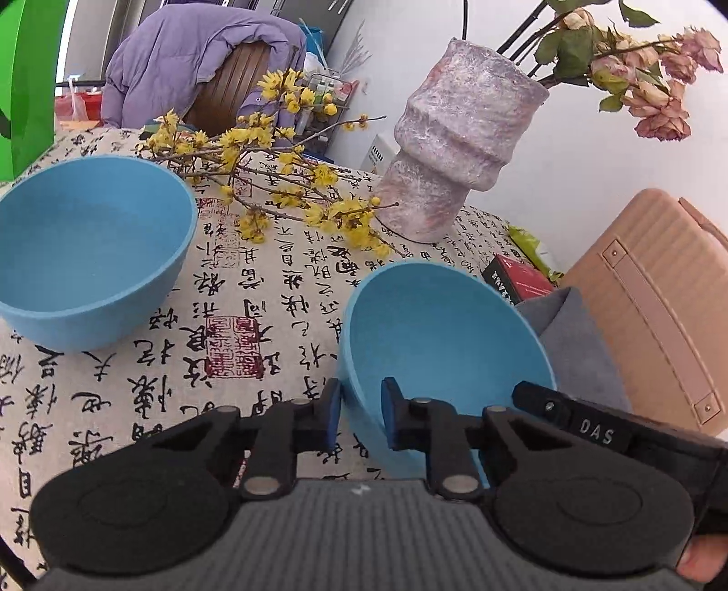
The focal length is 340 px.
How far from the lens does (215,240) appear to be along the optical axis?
0.264 m

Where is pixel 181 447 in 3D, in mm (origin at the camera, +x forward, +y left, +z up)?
(73, 47, -37)

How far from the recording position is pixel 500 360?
0.715 ft

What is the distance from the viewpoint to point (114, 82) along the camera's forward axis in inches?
22.93

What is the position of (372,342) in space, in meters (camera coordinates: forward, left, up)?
(0.205, -0.006, -0.024)

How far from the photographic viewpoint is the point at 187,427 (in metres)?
0.078

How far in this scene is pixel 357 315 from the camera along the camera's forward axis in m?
0.184

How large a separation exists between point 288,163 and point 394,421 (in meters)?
0.248

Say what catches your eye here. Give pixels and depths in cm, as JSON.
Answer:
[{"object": "calligraphy tablecloth", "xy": [237, 318], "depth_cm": 22.3}, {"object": "blue bowl", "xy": [446, 345], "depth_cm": 22.9}]

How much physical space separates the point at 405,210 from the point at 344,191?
8.8 centimetres

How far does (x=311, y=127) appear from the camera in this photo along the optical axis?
169.1cm

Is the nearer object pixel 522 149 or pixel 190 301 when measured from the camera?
pixel 190 301

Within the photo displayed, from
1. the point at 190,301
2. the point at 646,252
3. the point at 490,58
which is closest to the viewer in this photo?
the point at 190,301

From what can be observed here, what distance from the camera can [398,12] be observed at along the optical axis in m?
1.223

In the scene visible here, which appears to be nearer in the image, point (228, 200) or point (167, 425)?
point (167, 425)

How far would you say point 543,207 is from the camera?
59.6 cm

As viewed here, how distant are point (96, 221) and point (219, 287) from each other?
4.34 inches

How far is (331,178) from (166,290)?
18.0cm
